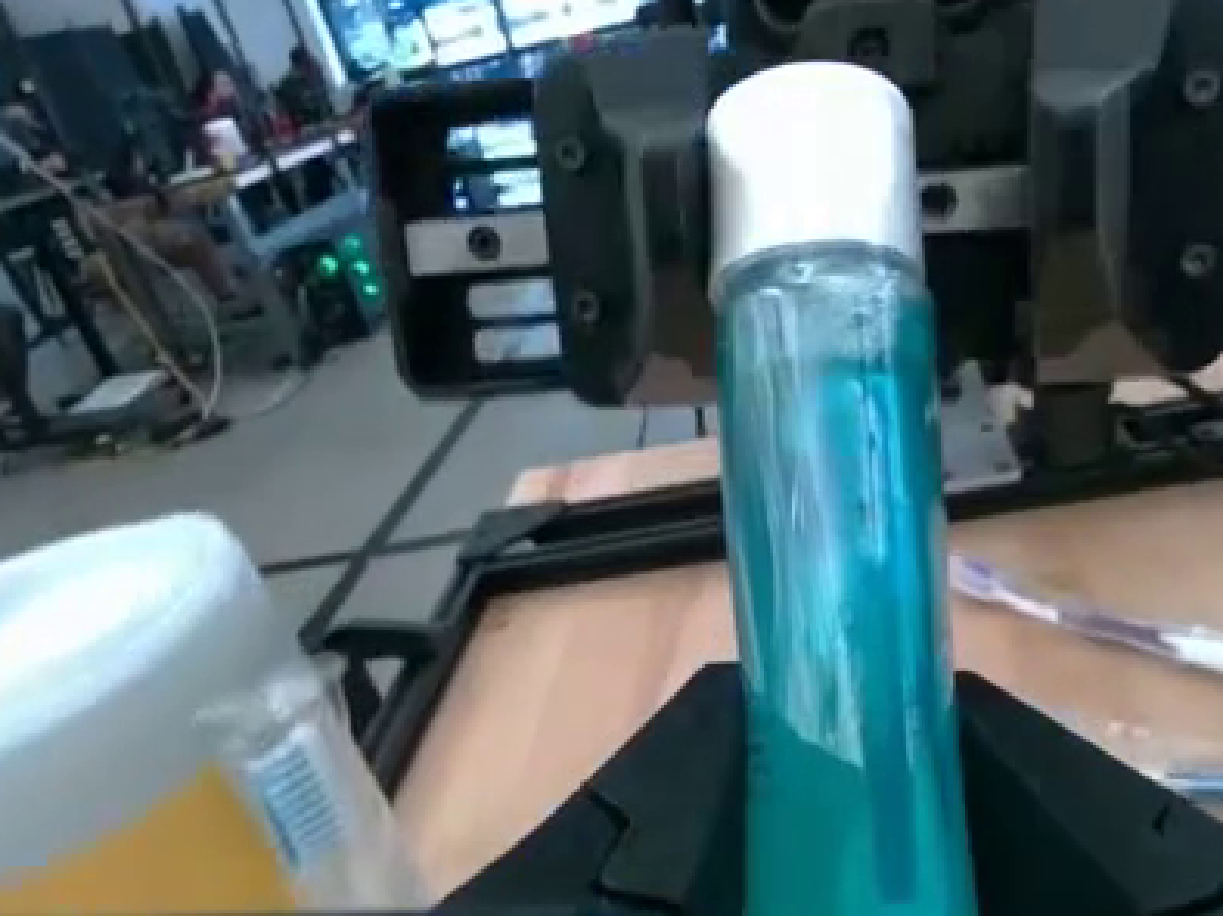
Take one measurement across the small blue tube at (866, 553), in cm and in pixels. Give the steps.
Actual size ~ 2.1 cm
Opposite edges: (730, 561), (941, 550)
Size in pixels = sqrt((941 - 730)**2 + (561 - 550)**2) = 211 px
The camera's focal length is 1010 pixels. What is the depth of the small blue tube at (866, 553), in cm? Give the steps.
Depth = focal length * actual size / size in pixels = 1010 * 2.1 / 211 = 10.1 cm
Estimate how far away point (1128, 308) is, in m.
0.14
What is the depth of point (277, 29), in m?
4.68
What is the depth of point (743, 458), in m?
0.10
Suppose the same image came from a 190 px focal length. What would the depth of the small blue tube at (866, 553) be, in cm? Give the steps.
Depth = focal length * actual size / size in pixels = 190 * 2.1 / 211 = 1.9 cm
